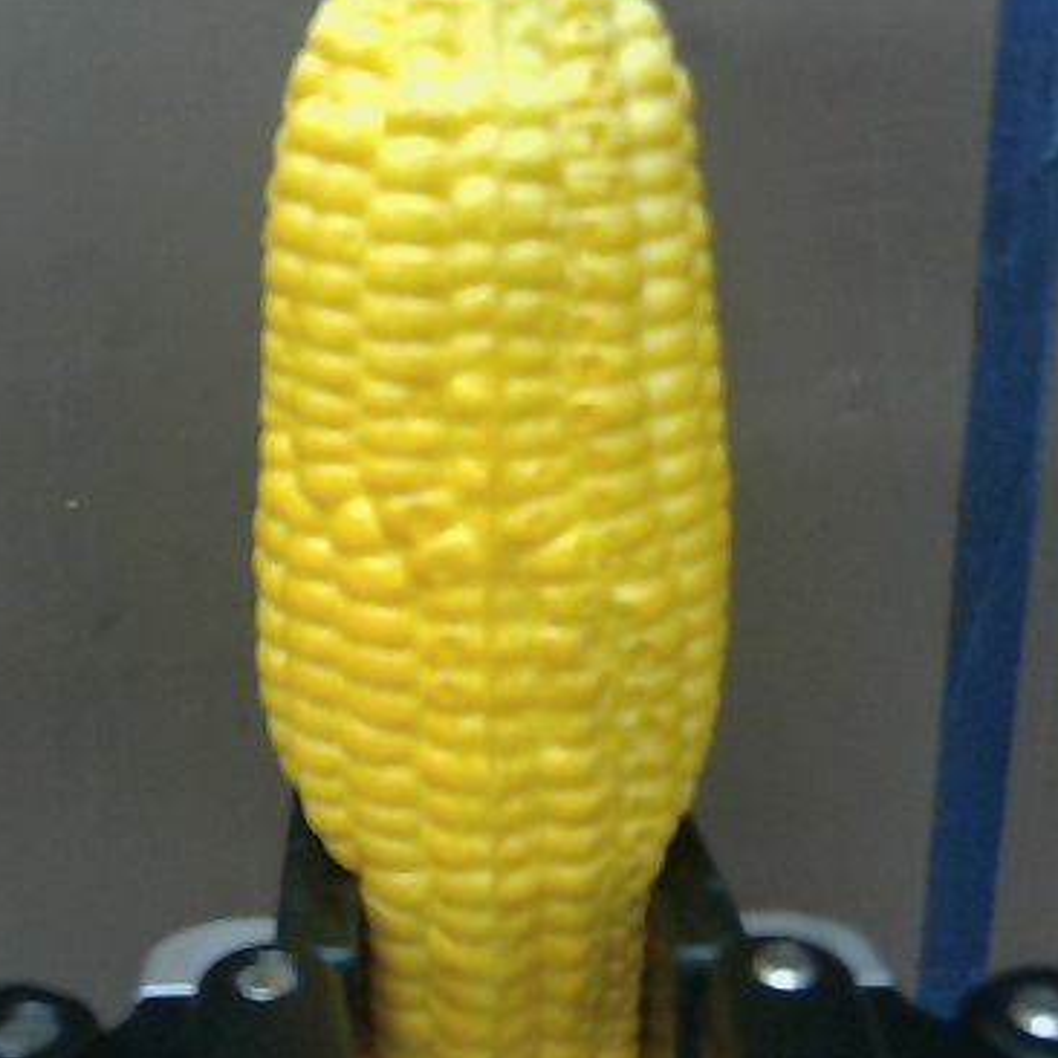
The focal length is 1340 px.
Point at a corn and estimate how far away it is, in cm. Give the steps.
Location: (495, 507)
Endpoints: (264, 375), (718, 375)
Span in pixels = 718 − 264 = 454 px
True span ≈ 4.1 cm
Distance = focal length × true span / span in pixels = 1340 × 4.1 / 454 = 12.1 cm
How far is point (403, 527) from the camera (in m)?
0.115
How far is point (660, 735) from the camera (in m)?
0.123
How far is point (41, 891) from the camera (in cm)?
20.8
